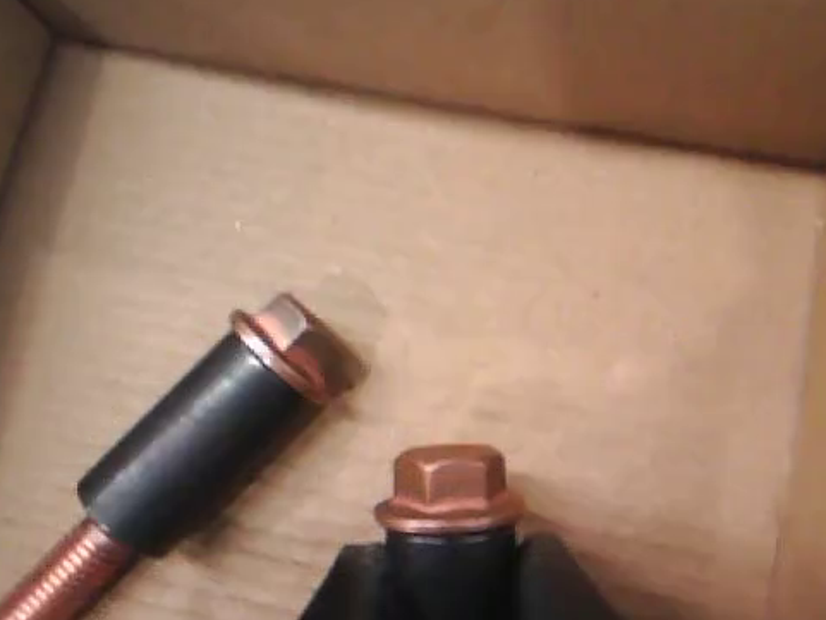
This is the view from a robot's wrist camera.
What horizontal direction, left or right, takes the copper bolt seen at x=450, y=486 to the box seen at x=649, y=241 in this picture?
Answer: Right
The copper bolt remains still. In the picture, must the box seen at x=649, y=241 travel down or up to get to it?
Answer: Down
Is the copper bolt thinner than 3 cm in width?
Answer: Yes
